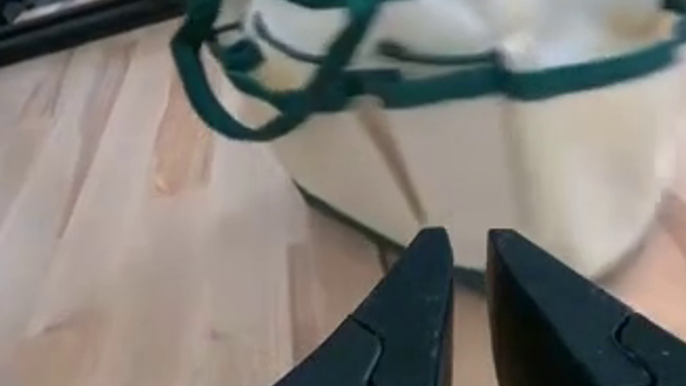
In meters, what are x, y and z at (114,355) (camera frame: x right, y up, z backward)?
(-0.100, -0.072, -0.322)

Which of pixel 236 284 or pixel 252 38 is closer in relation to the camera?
pixel 252 38

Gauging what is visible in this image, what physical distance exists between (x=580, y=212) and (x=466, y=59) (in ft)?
0.256

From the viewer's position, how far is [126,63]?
0.616 meters

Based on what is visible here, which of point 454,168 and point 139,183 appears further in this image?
point 139,183

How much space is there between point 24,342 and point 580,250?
0.263 meters

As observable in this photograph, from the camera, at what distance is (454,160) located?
0.724 feet

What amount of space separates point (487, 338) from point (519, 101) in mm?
113

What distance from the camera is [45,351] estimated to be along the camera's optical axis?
1.110 ft

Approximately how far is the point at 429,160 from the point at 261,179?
0.197 metres

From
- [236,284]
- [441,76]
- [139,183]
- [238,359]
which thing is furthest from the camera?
[139,183]

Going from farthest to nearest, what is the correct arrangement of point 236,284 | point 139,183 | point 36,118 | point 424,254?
point 36,118, point 139,183, point 236,284, point 424,254

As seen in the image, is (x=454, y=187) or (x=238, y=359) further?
(x=238, y=359)

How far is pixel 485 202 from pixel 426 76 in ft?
0.173

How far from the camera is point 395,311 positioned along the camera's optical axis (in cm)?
7.7

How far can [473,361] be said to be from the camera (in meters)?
0.263

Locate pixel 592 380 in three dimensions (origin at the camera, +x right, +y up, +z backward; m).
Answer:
(0.023, -0.017, -0.062)

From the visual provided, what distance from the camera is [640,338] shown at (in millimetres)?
67

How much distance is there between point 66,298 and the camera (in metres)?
0.365

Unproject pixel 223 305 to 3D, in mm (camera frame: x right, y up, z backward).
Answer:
(-54, -51, -328)

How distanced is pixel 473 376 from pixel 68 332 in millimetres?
198

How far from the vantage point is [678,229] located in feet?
0.924

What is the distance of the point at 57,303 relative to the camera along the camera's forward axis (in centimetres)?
36.5
